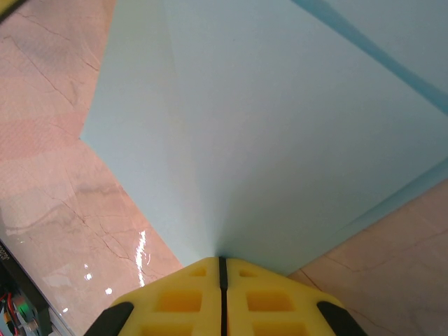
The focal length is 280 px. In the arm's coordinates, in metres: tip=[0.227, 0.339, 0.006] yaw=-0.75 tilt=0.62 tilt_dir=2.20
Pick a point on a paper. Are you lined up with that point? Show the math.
Paper: at (266, 126)
Where the gripper would land if lowered straight down: (227, 269)
Gap right in the image ~ 0.013 m
Gap up in the image ~ 0.052 m
Image right, in the arm's axes = (cos(yaw), sin(yaw)) = (cos(-0.75), sin(-0.75)) = (0.732, -0.682)
Image up, in the arm's axes = (-sin(yaw), cos(yaw)) = (0.682, 0.732)
Move = gap right * image right + gap up * image up = 0.013 * (0.732, -0.682) + 0.052 * (0.682, 0.732) = (0.045, 0.029) m
Target = tip + move = (0.227, 0.339) + (0.045, 0.029) = (0.272, 0.368) m
Length of the move = sqrt(0.045**2 + 0.029**2) = 0.054 m
Lined up (within 0.02 m)? 0.054 >= 0.02, so no
